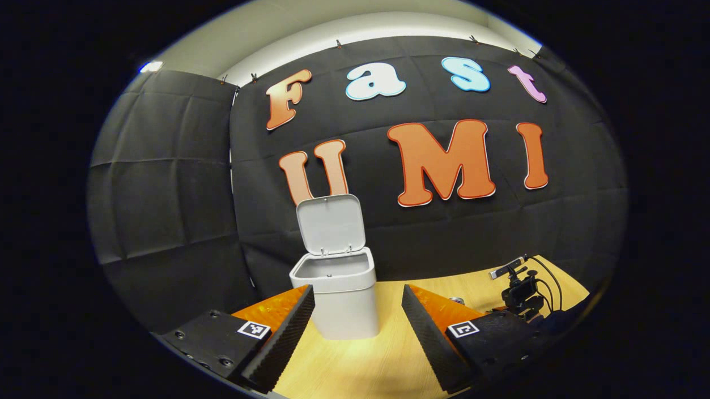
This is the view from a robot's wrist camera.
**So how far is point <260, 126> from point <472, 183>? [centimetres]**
Estimated: 101.3 cm.

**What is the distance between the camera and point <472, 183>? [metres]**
The camera is 0.549 m from point <472, 183>.

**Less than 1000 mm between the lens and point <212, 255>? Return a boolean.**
true

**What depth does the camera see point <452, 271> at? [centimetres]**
The camera is 64.2 cm from point <452, 271>.

